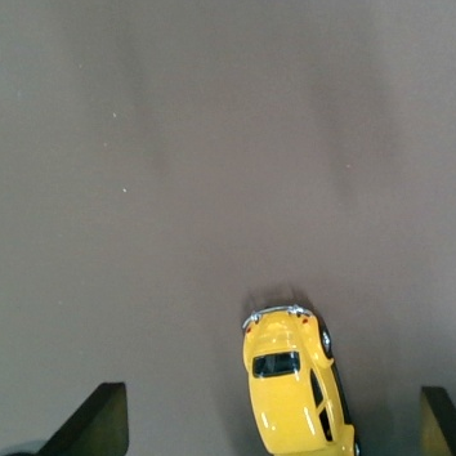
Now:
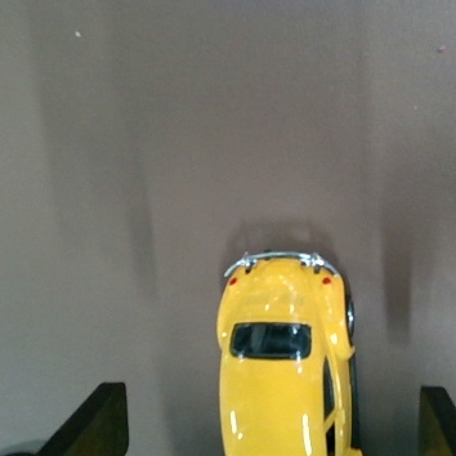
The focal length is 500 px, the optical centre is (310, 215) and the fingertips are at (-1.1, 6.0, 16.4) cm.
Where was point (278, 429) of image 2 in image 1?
[291, 419]
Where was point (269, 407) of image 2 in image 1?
[283, 406]
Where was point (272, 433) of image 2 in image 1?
[288, 423]
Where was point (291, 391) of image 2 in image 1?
[294, 394]
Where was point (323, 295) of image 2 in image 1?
[304, 330]
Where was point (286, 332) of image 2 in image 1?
[287, 357]
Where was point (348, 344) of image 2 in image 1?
[326, 358]
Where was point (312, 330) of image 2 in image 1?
[299, 354]
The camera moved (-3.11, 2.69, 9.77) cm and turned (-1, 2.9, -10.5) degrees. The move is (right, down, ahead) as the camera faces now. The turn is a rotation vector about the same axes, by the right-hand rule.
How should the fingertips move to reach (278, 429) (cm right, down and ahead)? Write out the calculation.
Same point in image 1: (291, 419)
Lens distortion: small
Without the rotation = (291, 419) rotated by (1, -2.9, 10.5) degrees = (230, 401)
Parallax in x = 230 - 278 = -48 px
Pixels from centre = 230 - 310 = -80 px
Depth = (focal length · move right - pixels from centre · move ahead) / parallax = (500 · (-3.11) - (-80) · 9.77) / (-48) = (-1555 - (-781.6)) / (-48) = -773.4 / (-48) = 16.1 cm
Right of the camera = (x - centre x) · depth / focal length = (278 - 310) · 16.1 / 500 = -1.0 cm
Down from the camera = (y - centre y) · depth / focal length = (429 - 215) · 16.1 / 500 = 6.9 cm
From the fingertips = (right, down, depth) - fingertips = (-1.0, 6.9, 16.1) - (-1.1, 6.0, 16.4) = (0.1, 0.9, -0.3) cm
Would closing now pinch that exact spot? yes
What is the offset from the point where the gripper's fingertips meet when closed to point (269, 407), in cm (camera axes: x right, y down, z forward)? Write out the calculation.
Same point in image 1: (283, 406)
Lens distortion: small
Without the rotation = (283, 406) rotated by (1, -2.9, 10.5) degrees = (224, 387)
Parallax in x = 224 - 269 = -45 px
Pixels from centre = 224 - 310 = -86 px
Depth = (focal length · move right - pixels from centre · move ahead) / parallax = (500 · (-3.11) - (-86) · 9.77) / (-45) = (-1555 - (-840.22)) / (-45) = -714.78 / (-45) = 15.9 cm
Right of the camera = (x - centre x) · depth / focal length = (269 - 310) · 15.9 / 500 = -1.3 cm
Down from the camera = (y - centre y) · depth / focal length = (407 - 215) · 15.9 / 500 = 6.1 cm
From the fingertips = (right, down, depth) - fingertips = (-1.3, 6.1, 15.9) - (-1.1, 6.0, 16.4) = (-0.2, 0.1, -0.5) cm
Would closing now pinch that exact spot? yes
